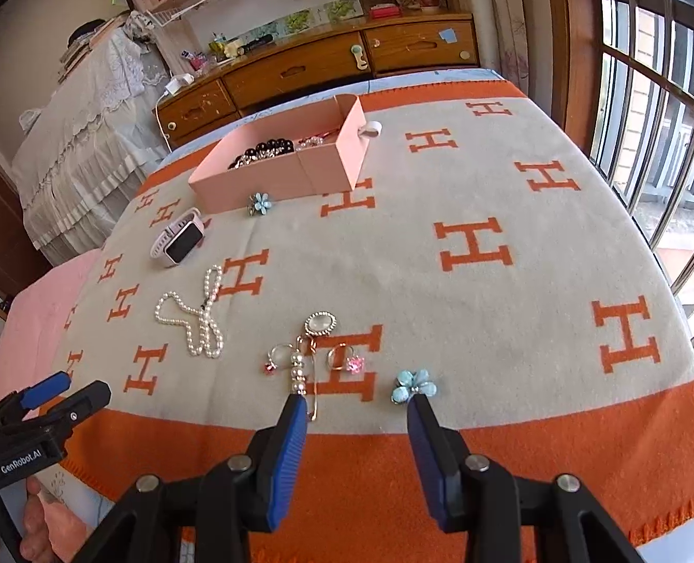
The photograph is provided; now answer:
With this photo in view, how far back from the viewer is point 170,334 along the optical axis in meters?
0.232

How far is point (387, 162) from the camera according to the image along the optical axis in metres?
0.283

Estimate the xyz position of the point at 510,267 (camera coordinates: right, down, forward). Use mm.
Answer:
(101, -11, 179)

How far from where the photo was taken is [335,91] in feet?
1.571

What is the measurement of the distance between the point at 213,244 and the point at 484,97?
370mm

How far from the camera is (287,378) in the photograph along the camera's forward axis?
0.178m

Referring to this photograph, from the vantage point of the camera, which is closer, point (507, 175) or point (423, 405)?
point (423, 405)

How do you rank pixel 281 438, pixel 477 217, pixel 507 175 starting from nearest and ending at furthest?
pixel 281 438 < pixel 477 217 < pixel 507 175

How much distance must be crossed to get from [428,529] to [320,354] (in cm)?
11.4

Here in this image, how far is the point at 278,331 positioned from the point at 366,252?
0.265 ft

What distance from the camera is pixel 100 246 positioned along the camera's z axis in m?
1.391

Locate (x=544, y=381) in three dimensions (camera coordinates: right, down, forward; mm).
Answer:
(101, 48, 133)

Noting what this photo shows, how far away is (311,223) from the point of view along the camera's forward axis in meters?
0.257

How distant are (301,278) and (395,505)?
0.514ft

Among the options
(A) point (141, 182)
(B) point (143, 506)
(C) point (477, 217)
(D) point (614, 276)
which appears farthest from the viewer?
(A) point (141, 182)

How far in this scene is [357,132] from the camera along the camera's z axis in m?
0.280

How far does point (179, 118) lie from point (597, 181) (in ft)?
4.272

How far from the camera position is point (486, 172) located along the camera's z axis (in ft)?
0.789

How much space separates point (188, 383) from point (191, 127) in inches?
47.17

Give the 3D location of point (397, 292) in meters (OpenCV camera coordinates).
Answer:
(0.031, 0.007, 0.192)

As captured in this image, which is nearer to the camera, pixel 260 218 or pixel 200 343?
pixel 200 343

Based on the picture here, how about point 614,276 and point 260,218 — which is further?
point 260,218

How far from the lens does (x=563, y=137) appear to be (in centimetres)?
25.1
